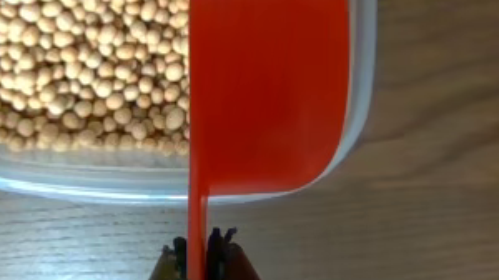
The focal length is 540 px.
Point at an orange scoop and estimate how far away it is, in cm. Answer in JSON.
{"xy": [270, 25], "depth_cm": 9.1}
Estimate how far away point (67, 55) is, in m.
0.20
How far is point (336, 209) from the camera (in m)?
0.26
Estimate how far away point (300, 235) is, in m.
0.26
